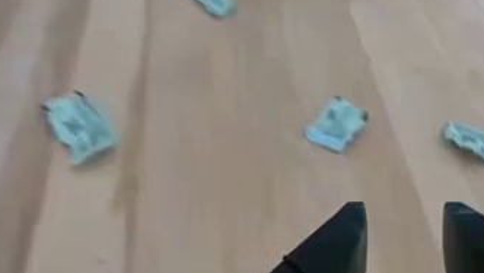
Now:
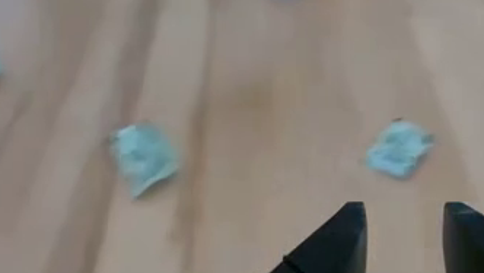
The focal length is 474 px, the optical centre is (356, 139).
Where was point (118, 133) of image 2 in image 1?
[53, 101]
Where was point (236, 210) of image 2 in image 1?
[179, 181]
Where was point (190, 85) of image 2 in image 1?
[128, 58]
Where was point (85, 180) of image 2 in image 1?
[17, 150]
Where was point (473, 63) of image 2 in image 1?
[407, 48]
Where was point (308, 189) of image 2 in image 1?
[250, 161]
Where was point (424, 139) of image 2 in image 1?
[361, 116]
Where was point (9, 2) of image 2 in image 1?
out of view
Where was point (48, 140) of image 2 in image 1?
out of view
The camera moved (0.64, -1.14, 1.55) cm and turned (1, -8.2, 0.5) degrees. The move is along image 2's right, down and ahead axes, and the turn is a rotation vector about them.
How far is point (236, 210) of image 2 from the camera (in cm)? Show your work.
In image 1: (179, 181)
Lens distortion: small
Without the rotation = (179, 181) rotated by (-1, 8.2, -0.5) degrees = (253, 189)
Disparity in y = 189 - 210 = -21 px
Pixels from centre = 189 - 139 = 50 px
Depth = (focal length * move down - pixels from centre * move ahead) / disparity = (474 * (-1.14) - 50 * 1.55) / (-21) = (-540.36 - 77.5) / (-21) = -617.86 / (-21) = 29.4 cm
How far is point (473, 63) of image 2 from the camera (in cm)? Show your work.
In image 1: (407, 48)
Lens distortion: small
Without the rotation = (407, 48) rotated by (-1, 8.2, -0.5) degrees = (476, 54)
Disparity in y = 54 - 63 = -9 px, too small to triangulate
Depth: about 44.6 cm
